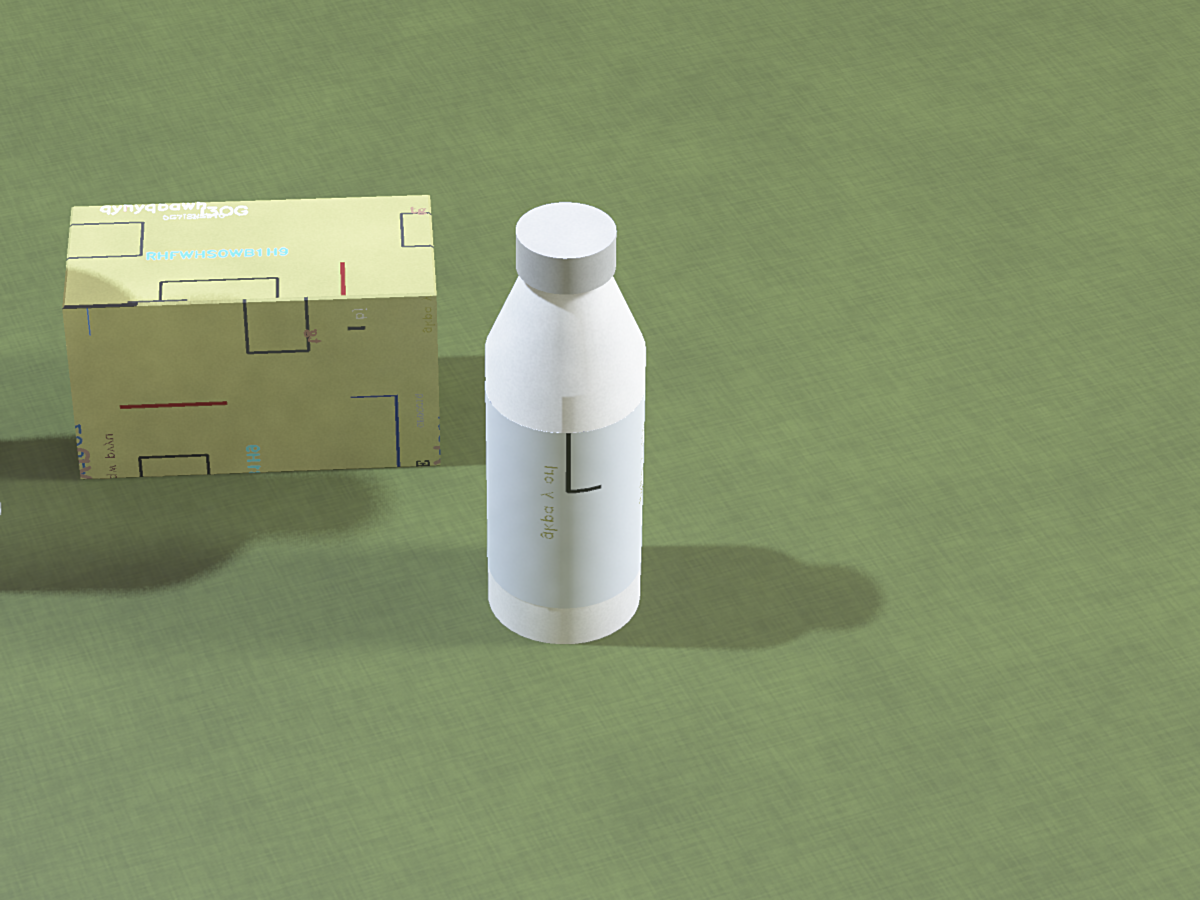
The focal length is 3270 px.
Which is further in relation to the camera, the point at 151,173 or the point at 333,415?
the point at 151,173

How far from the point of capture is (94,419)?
3.580ft

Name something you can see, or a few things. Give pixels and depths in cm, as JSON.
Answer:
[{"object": "box", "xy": [252, 336], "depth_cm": 107.5}]

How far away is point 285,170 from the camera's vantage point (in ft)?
4.14

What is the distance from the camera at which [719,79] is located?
131.9 cm

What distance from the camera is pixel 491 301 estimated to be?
3.914 feet

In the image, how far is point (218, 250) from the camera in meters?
1.09

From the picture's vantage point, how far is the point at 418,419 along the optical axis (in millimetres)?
1101

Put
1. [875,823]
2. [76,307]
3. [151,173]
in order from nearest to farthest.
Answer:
[875,823] < [76,307] < [151,173]

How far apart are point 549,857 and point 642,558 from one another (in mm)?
142

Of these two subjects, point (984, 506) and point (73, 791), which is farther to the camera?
point (984, 506)

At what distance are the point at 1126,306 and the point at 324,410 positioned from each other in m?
0.30

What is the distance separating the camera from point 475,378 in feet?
3.79

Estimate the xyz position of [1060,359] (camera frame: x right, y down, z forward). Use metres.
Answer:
(0.164, -0.032, 1.168)

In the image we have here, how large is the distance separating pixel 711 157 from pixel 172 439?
278 mm

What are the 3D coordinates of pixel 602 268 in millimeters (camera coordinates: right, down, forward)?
(1, -54, 971)

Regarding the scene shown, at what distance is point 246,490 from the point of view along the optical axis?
1.10 metres

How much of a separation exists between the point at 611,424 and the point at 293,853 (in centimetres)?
16.0
